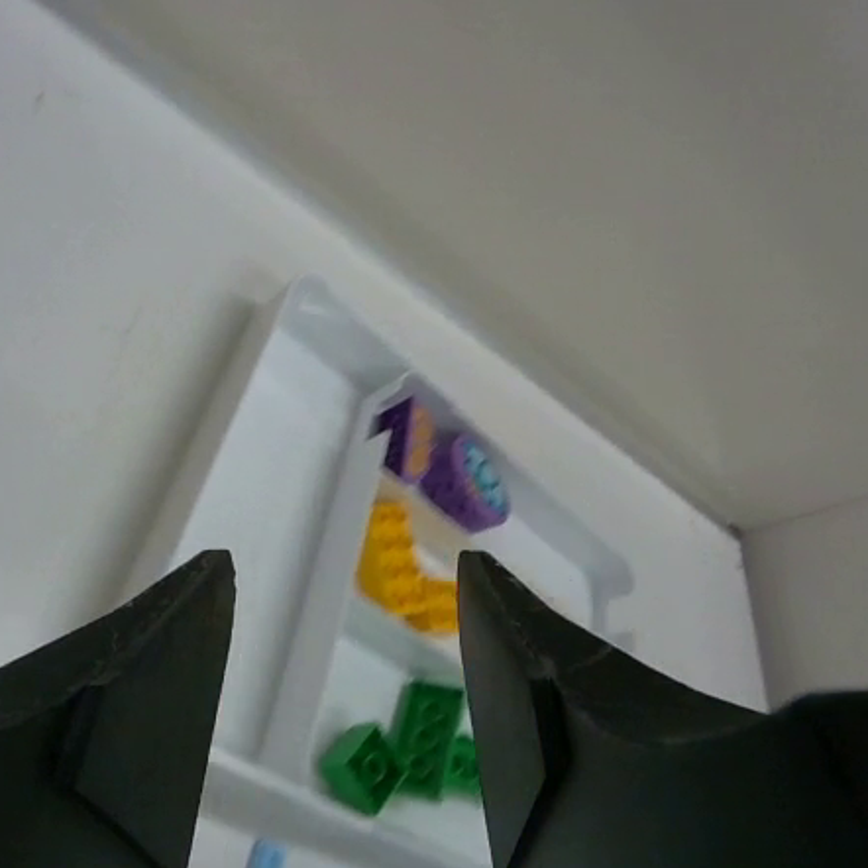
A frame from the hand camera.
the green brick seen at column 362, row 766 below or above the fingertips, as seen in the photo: below
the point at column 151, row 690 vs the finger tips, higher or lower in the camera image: lower
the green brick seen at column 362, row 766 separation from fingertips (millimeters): 246
